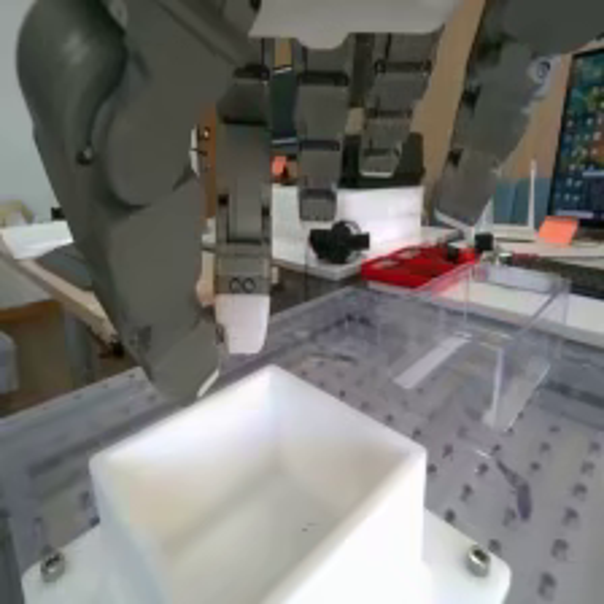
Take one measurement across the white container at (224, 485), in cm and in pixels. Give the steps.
Physical size ≈ 14.3 cm
Endpoints: (95, 485), (421, 485)
Size in the image = 421 - 95 = 326 px
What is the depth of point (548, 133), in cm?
237.4
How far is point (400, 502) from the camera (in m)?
0.15
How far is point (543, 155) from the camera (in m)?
2.41
